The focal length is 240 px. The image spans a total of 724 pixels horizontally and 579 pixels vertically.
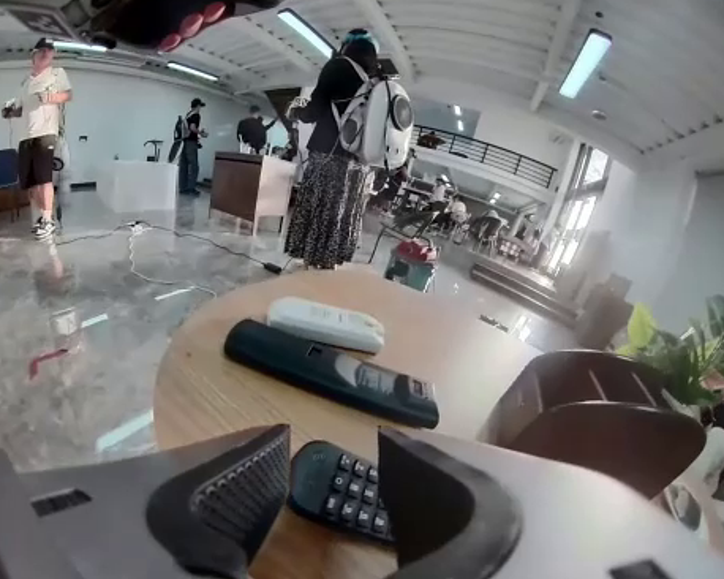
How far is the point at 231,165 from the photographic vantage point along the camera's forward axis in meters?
2.063

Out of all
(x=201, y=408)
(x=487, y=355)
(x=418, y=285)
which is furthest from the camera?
(x=418, y=285)

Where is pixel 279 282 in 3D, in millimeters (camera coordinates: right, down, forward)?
(-126, -12, 350)

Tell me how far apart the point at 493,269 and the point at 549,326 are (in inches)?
50.59

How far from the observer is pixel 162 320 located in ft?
2.516

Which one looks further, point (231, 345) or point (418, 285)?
point (418, 285)

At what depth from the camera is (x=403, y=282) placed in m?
1.526

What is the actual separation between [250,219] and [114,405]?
201.8 centimetres

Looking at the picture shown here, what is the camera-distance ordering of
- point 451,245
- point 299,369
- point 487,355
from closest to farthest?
1. point 299,369
2. point 487,355
3. point 451,245

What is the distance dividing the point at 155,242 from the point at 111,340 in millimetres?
1186

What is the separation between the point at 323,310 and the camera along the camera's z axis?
0.861 ft

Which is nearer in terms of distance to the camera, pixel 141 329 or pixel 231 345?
pixel 231 345

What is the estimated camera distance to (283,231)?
2.602 meters

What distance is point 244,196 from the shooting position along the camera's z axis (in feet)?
6.836

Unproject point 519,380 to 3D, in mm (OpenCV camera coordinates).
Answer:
(169, 92, 226)

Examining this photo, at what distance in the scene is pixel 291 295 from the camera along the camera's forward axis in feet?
1.064

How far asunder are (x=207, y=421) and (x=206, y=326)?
11.2cm

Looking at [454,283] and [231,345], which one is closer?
[231,345]

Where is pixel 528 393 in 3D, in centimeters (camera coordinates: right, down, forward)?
(15.9, 9.3, 19.4)

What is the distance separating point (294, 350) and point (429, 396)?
12.0 centimetres

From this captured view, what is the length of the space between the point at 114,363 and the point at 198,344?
0.741 metres

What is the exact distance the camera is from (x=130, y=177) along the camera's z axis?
1849mm

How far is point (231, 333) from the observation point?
0.187 metres
